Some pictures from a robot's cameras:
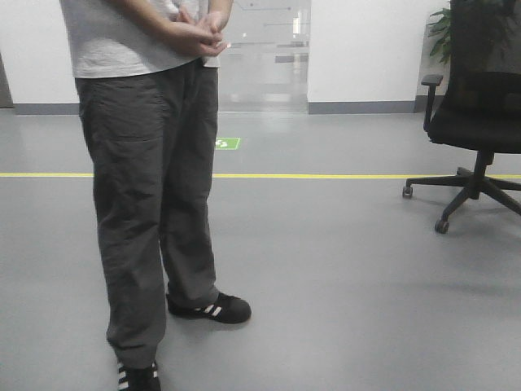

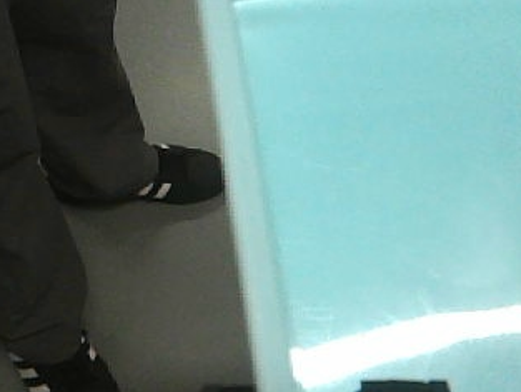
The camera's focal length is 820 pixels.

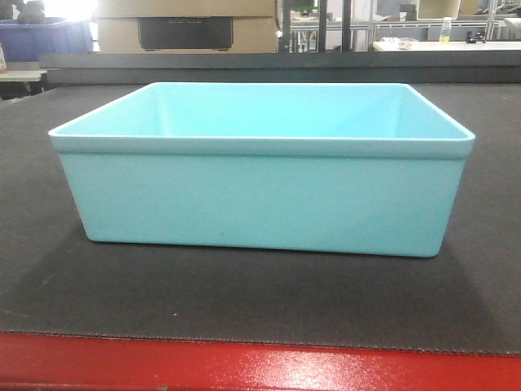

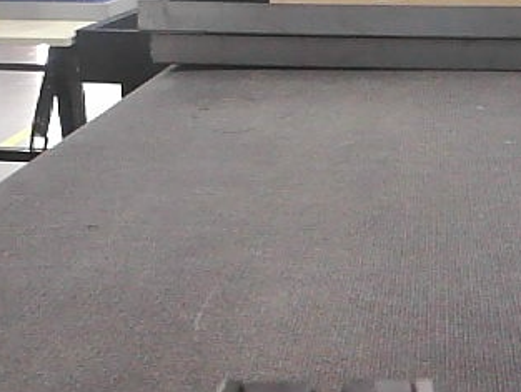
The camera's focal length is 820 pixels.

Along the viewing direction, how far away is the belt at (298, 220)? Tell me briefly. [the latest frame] Estimated at 57.6 cm.
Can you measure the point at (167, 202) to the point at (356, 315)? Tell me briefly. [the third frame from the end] Close to 114.8 cm.
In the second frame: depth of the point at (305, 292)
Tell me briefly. Close to 20.1 cm.
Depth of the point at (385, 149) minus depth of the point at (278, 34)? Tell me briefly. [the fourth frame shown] I'd say -29.1 cm.
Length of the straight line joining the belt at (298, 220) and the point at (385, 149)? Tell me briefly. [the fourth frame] Approximately 17.8 cm.
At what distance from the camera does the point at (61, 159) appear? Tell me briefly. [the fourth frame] Roughly 72.6 cm.
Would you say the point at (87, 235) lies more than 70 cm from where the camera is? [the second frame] yes
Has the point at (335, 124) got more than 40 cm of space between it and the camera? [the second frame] no
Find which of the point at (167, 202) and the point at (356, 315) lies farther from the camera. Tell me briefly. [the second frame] It's the point at (167, 202).
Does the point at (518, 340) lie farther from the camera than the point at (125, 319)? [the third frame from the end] no
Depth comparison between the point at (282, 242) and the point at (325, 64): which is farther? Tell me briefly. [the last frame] That would be the point at (325, 64).
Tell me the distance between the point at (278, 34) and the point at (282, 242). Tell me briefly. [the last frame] It's about 52.3 cm.
